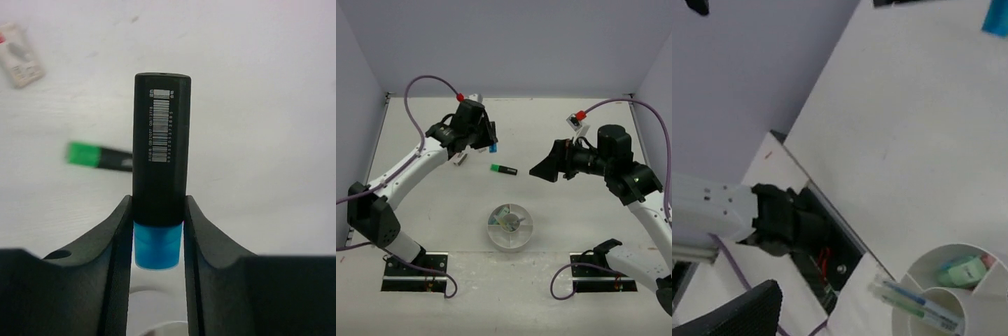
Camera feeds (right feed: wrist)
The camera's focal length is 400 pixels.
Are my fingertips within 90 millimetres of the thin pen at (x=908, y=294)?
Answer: No
